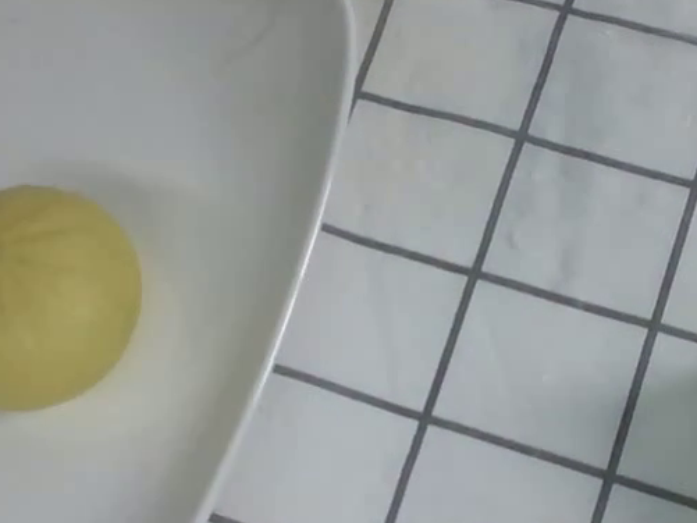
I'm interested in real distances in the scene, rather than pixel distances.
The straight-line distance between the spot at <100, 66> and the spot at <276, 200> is seven centimetres.
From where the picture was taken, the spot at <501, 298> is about thirty-three centimetres away.
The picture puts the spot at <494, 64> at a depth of thirty-five centimetres.
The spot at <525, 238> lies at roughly thirty-three centimetres from the camera.
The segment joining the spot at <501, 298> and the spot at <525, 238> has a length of two centimetres.
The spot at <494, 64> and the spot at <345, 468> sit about twelve centimetres from each other.
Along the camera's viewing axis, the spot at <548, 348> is thirty-two centimetres out.
